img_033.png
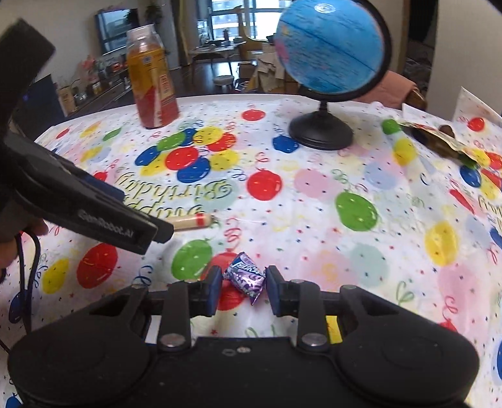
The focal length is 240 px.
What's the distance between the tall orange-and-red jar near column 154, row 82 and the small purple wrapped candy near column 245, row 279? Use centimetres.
Around 34.0 centimetres.

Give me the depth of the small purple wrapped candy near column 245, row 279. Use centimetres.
Around 14.6 centimetres.

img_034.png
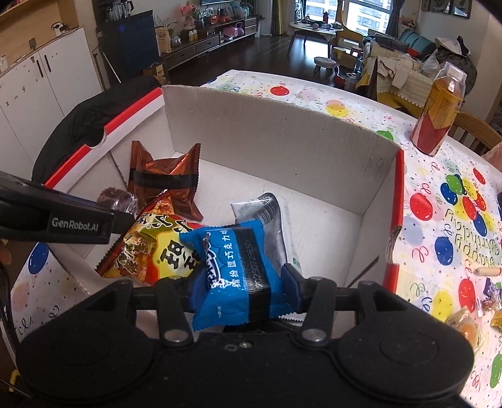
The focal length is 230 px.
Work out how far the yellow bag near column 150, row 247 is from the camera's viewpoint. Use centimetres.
Around 16.3 centimetres.

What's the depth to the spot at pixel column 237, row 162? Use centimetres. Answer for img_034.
Around 28.7 centimetres.

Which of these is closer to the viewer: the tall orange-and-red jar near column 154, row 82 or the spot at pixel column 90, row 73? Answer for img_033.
The tall orange-and-red jar near column 154, row 82.

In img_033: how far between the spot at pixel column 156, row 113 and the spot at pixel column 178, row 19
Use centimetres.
Around 465.0 centimetres.

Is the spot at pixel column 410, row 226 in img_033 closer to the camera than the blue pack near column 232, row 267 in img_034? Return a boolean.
False

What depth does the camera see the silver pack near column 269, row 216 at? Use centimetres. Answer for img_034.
Around 20.6 centimetres.

